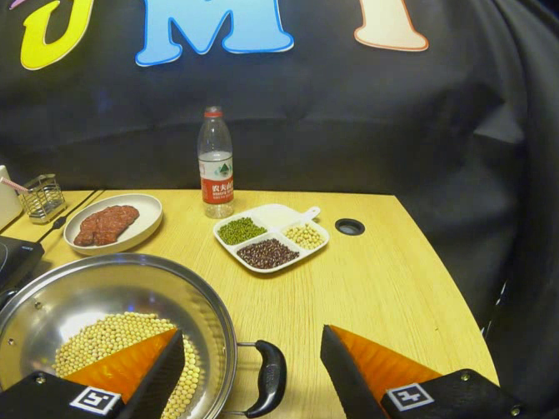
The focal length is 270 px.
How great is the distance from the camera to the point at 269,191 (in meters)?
0.608

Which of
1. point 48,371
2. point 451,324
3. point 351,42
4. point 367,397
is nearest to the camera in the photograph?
point 367,397

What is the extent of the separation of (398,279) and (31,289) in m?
0.480

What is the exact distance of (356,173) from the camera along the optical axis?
1.877 ft

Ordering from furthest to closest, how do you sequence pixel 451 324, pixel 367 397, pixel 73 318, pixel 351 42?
pixel 351 42, pixel 451 324, pixel 73 318, pixel 367 397

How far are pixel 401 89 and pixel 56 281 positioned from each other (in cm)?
69.0

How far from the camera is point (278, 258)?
1.224 feet

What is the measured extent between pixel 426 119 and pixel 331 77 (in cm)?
22.8

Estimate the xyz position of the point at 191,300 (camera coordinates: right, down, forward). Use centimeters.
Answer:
(-8.9, 10.5, 24.8)

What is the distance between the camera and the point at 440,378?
0.069 metres

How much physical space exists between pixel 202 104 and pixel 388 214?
0.462 meters

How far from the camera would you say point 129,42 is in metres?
0.419

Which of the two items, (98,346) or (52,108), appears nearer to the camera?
(98,346)

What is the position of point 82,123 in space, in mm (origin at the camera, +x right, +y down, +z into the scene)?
(-497, -265, 518)

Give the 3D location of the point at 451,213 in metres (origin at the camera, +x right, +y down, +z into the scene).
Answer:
(0.417, 0.004, 0.547)

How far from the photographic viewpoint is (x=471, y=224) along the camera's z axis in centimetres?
51.8

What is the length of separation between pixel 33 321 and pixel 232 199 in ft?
1.341

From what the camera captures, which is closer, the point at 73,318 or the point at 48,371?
the point at 48,371

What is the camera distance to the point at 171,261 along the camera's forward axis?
278 mm

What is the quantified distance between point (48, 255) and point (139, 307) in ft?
0.927

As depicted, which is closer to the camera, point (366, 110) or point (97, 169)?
point (366, 110)

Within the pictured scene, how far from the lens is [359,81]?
0.469 metres

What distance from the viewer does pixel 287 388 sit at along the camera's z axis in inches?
7.90
